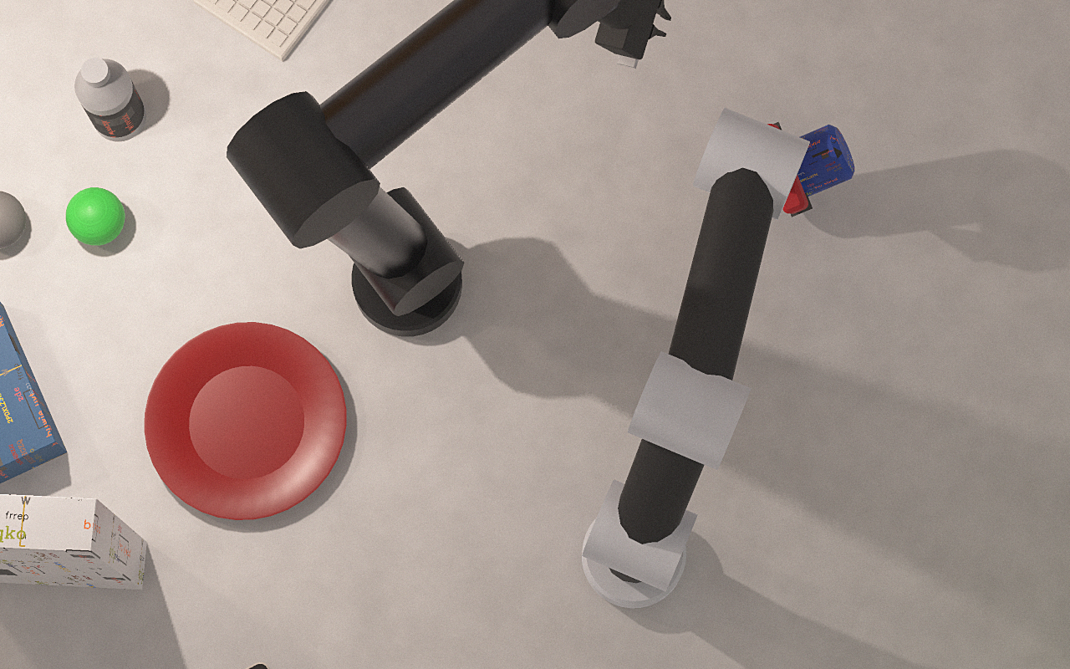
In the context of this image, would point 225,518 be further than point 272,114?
Yes

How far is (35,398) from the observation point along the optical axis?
2344mm

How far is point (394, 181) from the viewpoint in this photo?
2471 millimetres

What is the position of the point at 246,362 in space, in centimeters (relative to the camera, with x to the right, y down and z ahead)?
(-32.9, 3.2, 241.2)

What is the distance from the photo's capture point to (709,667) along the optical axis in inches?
91.86

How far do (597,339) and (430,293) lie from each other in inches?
8.64

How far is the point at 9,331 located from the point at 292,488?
1.194 ft

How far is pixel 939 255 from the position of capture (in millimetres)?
2450

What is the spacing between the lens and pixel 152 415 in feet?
7.831

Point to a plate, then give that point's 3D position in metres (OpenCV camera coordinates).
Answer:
[245, 421], at (-0.327, 0.098, 2.397)

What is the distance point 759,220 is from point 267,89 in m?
0.677

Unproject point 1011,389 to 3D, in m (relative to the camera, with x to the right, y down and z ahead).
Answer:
(0.542, 0.062, 2.411)

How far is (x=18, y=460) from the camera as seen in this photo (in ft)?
7.651

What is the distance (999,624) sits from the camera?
7.695 ft

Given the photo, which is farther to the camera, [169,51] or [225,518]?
[169,51]

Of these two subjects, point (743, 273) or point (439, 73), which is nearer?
point (439, 73)

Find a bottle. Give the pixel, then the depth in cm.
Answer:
(109, 99), 237.6 cm

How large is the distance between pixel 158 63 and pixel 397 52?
2.172 feet

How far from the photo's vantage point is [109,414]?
2.403m
